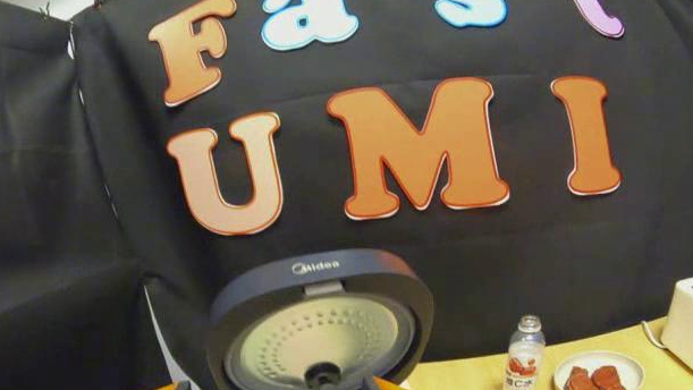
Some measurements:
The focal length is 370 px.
what depth is the surface at (488, 104) at
Roughly is fine. Reply in plain English. -> Around 0.70 metres.
what depth is the surface at (431, 318) at
Roughly is fine. Reply in plain English. -> Around 0.34 metres.
what depth is the surface at (422, 315) at
Roughly is fine. Reply in plain English. -> Around 0.33 metres.
what depth is the surface at (315, 70) at
Roughly is fine. Reply in plain English. -> Around 0.77 metres.
what depth is the surface at (349, 180) at
Roughly is fine. Reply in plain English. -> Around 0.77 metres.
what depth is the surface at (150, 117) at
Roughly is fine. Reply in plain English. -> Around 0.87 metres.
Range to the surface at (461, 347)? Roughly is fine. Reply in plain English. -> I'd say 0.77 metres.
